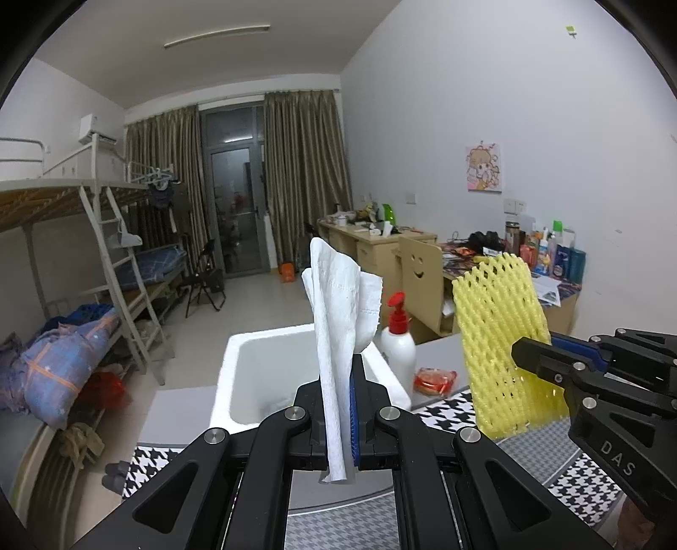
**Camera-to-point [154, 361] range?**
About 173 cm

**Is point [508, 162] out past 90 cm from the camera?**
Yes

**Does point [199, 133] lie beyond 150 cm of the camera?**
Yes

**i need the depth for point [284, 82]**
About 282 cm

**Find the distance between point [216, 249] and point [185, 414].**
About 361 cm

